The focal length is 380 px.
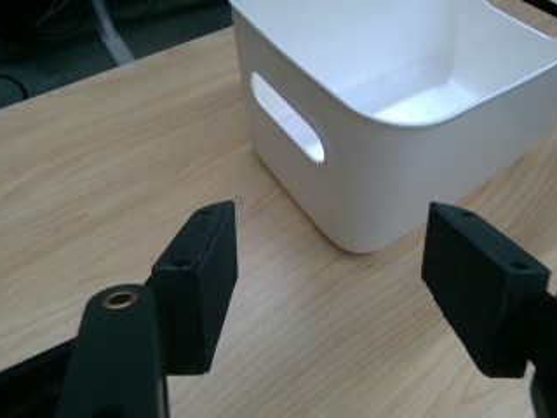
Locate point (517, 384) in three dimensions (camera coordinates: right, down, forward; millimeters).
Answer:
(160, 117, 244)

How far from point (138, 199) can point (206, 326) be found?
0.28 meters

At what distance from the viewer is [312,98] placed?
201 mm

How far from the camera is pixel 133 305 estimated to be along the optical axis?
0.07 meters

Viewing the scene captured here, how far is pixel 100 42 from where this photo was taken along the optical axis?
1561 mm

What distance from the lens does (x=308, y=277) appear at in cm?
28.8

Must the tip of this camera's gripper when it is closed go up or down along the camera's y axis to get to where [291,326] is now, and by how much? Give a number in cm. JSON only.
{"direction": "down", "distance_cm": 7.6}

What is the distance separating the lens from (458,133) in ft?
0.64

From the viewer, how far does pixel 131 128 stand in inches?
14.99

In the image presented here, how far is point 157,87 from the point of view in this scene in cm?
41.6

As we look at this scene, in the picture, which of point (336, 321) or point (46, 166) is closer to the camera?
point (336, 321)

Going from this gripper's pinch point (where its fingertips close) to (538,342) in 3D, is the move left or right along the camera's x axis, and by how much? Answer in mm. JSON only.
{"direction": "right", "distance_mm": 33}

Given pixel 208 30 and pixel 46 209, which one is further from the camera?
pixel 208 30

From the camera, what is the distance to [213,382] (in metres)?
0.25

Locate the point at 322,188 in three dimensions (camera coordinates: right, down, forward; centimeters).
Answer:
(3.0, -1.3, 25.1)

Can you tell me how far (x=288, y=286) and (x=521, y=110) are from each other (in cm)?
19.4

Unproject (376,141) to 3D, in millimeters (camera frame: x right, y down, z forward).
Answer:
(48, -33, 182)

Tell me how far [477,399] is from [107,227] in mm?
302

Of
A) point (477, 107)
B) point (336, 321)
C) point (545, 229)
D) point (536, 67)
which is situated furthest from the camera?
point (536, 67)

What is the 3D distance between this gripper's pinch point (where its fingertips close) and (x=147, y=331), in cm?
6.4

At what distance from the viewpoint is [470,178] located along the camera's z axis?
283mm

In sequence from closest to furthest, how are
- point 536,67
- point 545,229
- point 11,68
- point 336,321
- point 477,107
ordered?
point 477,107
point 336,321
point 545,229
point 536,67
point 11,68

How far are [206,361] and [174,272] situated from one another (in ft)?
0.07

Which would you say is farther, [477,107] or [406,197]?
[406,197]

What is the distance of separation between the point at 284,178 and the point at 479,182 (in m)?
0.17

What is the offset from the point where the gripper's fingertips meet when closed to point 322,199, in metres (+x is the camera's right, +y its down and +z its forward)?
(0.016, -0.014, 0.147)

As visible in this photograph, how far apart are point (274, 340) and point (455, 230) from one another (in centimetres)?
20.2
